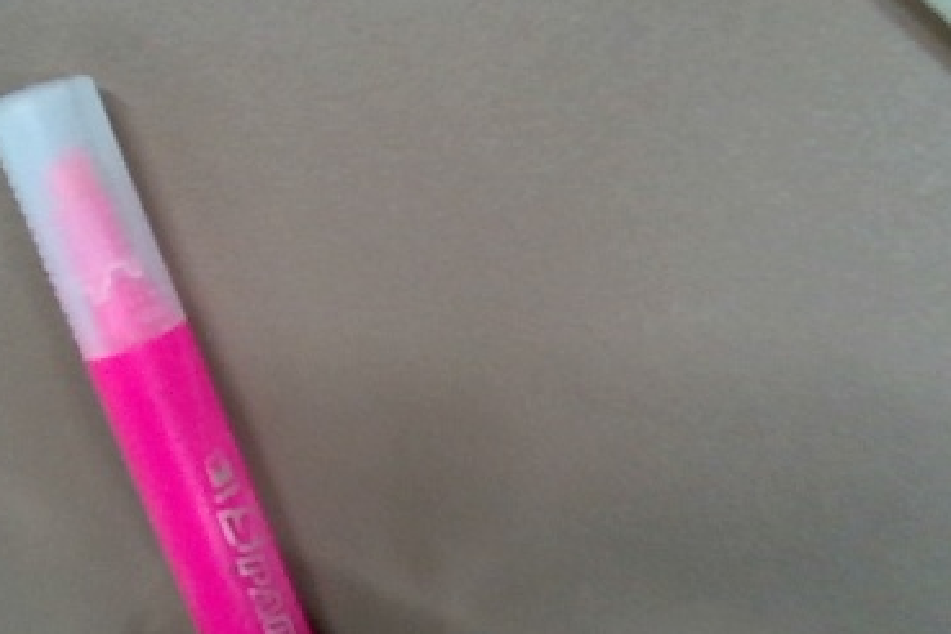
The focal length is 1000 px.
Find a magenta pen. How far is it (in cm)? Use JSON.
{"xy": [55, 135], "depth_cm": 12.9}
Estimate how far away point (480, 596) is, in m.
0.149
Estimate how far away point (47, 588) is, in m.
0.153
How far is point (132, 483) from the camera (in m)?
0.148
